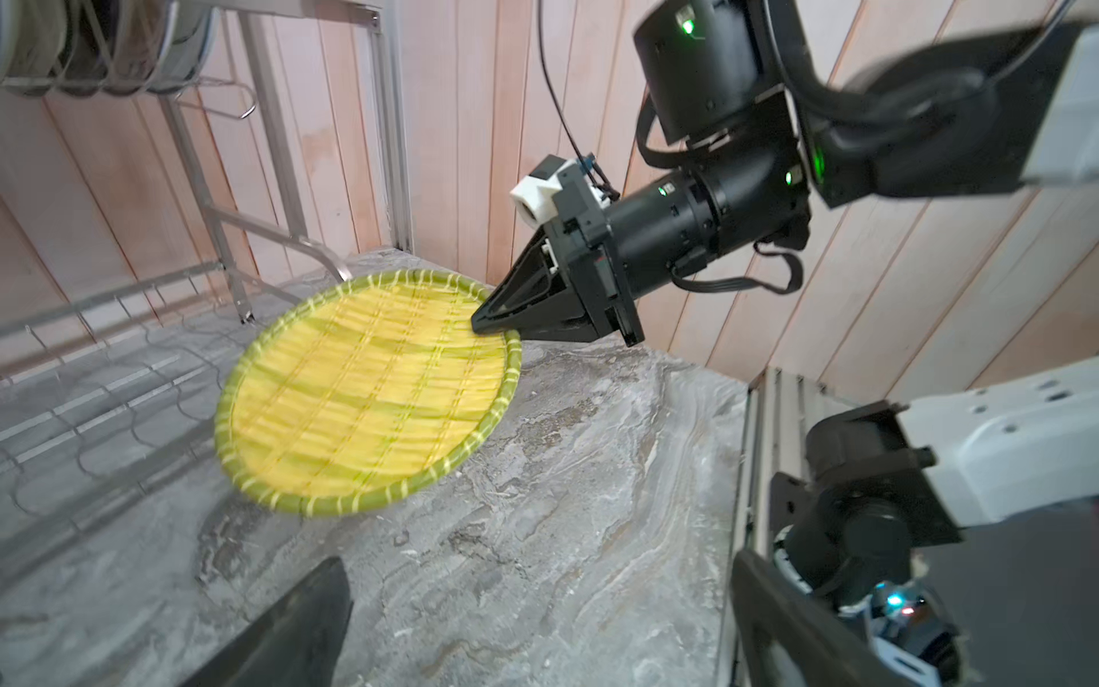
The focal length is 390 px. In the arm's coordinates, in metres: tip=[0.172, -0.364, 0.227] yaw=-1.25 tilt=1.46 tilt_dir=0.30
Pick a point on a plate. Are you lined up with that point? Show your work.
Plate: pixel (368, 393)
Going straight down, the gripper lands: below the image
Offset right in the image ≈ -0.093 m
Offset up in the image ≈ 0.128 m
Image right, in the arm's axes = (cos(yaw), sin(yaw)) = (cos(-1.25), sin(-1.25)) = (0.315, -0.949)
Image up, in the arm's axes = (-sin(yaw), cos(yaw)) = (0.949, 0.315)
Move = offset right × image right + offset up × image up = -0.093 × (0.315, -0.949) + 0.128 × (0.949, 0.315) = (0.092, 0.129) m
New position = tip + move = (0.172, -0.364) + (0.092, 0.129) = (0.264, -0.235) m
Length of the move = √(0.092² + 0.129²) = 0.158 m
Lined up (within 0.02 m)? 0.158 ≥ 0.02, so no
